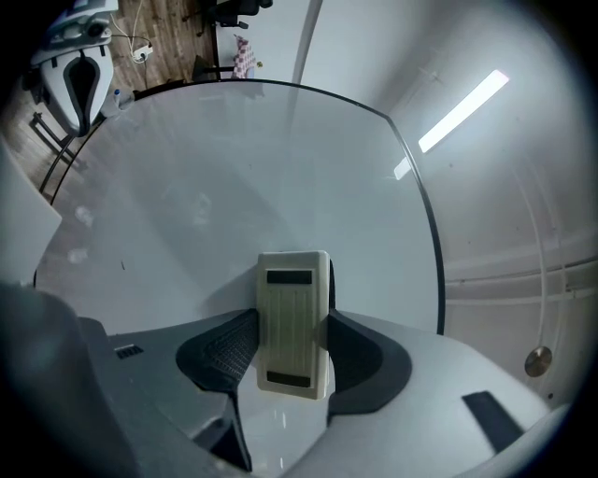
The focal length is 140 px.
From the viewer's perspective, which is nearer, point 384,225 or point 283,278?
point 283,278

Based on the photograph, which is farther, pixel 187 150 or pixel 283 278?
pixel 187 150

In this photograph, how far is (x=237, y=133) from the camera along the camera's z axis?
16.4 cm

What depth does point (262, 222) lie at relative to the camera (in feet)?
0.448

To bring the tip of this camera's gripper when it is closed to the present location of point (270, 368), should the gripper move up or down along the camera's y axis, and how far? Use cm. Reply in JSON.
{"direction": "down", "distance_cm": 4.7}

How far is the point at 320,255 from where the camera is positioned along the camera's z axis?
0.101 meters

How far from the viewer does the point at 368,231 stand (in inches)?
6.13

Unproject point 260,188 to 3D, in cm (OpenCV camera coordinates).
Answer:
(-4.1, -5.5, 14.6)

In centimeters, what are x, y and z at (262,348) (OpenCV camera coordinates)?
(-2.7, 8.4, 9.0)

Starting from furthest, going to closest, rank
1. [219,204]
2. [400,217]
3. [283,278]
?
[400,217] → [219,204] → [283,278]

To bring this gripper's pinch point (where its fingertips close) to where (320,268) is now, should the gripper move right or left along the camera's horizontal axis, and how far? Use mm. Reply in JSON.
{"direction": "right", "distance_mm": 23}

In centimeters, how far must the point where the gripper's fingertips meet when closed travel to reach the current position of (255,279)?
3.8

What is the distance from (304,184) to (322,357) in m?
0.166

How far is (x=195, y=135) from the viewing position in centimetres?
15.2

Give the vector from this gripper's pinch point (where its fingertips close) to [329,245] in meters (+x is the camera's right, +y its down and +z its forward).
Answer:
(0.039, -0.046, 0.036)

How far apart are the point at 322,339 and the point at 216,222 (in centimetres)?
13.8

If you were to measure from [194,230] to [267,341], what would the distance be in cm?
12.1

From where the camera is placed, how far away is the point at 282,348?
3.46 inches

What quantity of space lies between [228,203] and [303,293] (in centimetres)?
11.4

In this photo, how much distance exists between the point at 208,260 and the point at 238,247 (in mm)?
31

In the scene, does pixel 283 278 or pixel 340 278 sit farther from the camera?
pixel 340 278

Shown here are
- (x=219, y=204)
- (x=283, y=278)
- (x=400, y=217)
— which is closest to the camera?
(x=283, y=278)

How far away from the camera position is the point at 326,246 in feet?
0.465

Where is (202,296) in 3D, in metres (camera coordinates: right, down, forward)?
(-0.087, 0.052, 0.108)

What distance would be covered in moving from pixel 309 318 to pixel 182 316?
11.6 cm

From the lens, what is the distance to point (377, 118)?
0.252 metres

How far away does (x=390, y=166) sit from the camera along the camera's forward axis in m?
0.200
